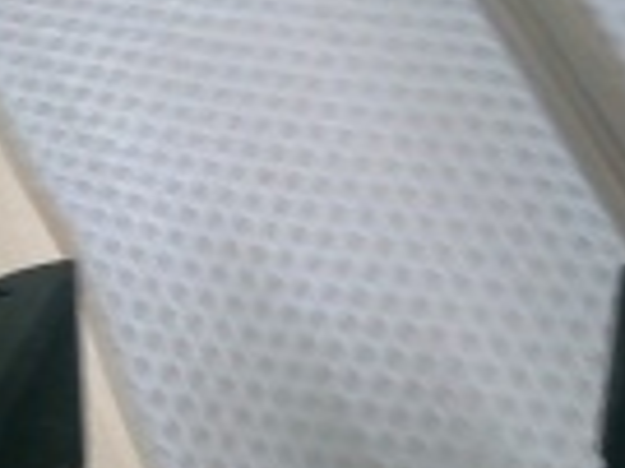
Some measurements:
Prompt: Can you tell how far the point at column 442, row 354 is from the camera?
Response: 14 cm

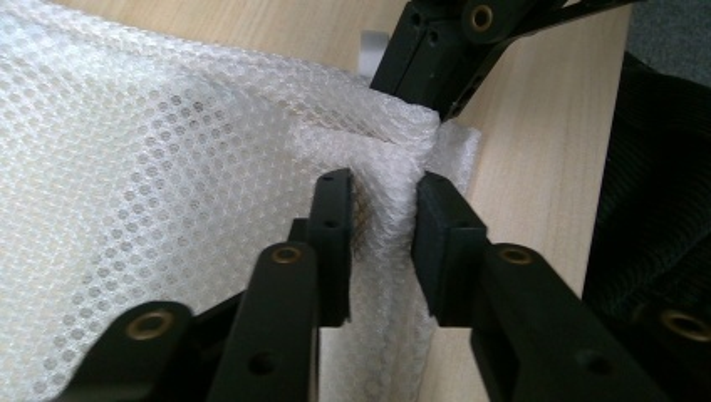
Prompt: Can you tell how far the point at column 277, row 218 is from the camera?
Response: 11 cm

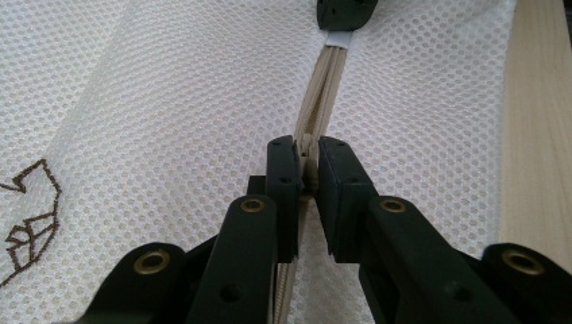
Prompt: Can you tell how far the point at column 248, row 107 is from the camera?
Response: 14 cm

